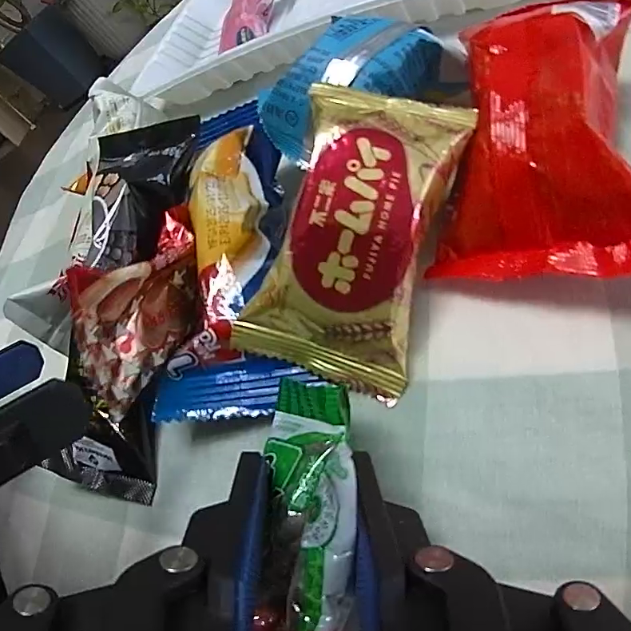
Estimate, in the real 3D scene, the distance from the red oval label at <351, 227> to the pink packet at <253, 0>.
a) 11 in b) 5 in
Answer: a)
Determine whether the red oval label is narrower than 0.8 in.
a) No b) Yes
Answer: a)
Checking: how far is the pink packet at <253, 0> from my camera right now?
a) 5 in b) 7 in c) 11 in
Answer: c)
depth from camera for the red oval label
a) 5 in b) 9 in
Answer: a)
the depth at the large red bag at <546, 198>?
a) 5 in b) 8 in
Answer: a)
